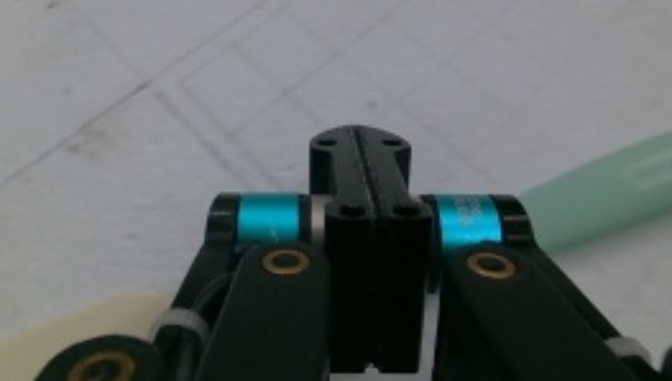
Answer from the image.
the mint-green handle seen at (x=657, y=177) z-depth: 139 millimetres
distance from camera to the surface at (x=267, y=210): 80 millimetres
distance from camera to the surface at (x=80, y=251): 132 millimetres
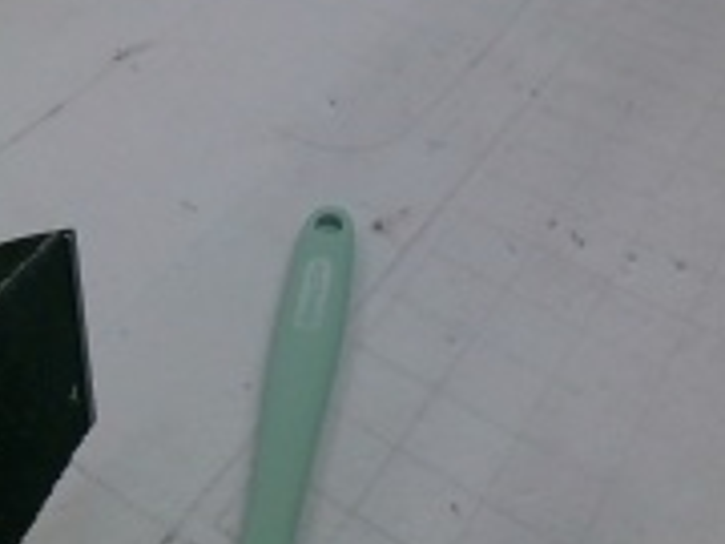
the spatula seen at (x=300, y=392) z-depth: 222 millimetres
distance from camera to the surface at (x=50, y=344): 89 millimetres
distance from camera to the surface at (x=602, y=449): 216 millimetres
